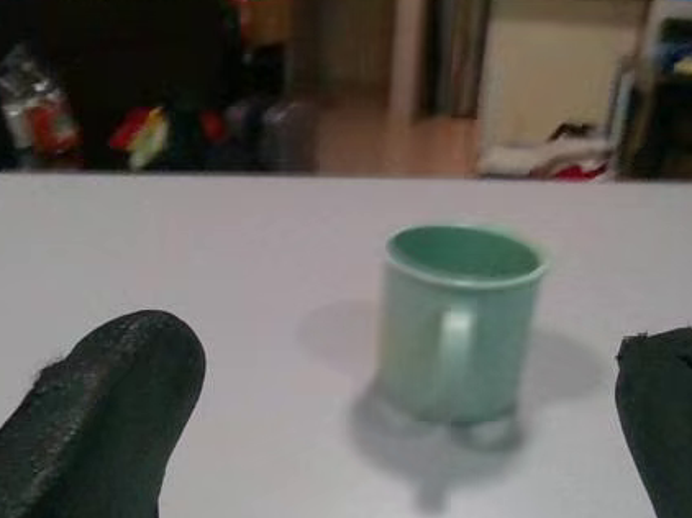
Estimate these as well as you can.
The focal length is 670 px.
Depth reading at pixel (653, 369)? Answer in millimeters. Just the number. 92
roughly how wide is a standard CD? A standard CD is about 12 cm across.
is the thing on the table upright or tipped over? It's standing upright.
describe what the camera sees A light green mug stands on a white table between two dark gripper fingers, with a blurry, cluttered room in the background.
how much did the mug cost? Can't tell from the photo.
